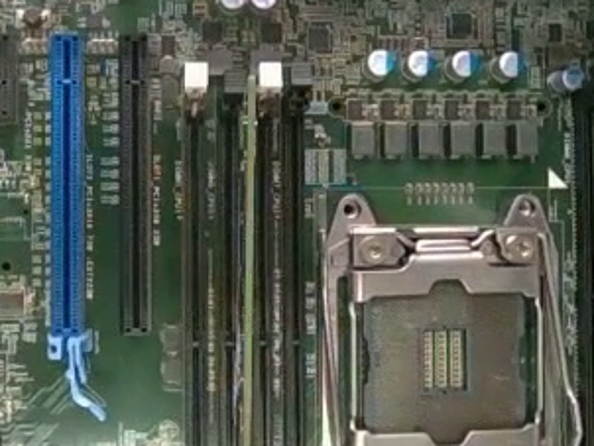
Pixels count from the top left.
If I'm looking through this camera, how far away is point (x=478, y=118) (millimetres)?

Approximately 253mm.

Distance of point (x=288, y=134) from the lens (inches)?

Approximately 9.4in.

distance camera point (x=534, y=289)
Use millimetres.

Approximately 249mm.

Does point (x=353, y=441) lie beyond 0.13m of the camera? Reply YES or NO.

YES.

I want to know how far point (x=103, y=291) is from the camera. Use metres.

Approximately 0.234m.

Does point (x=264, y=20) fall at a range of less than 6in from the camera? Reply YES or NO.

NO.

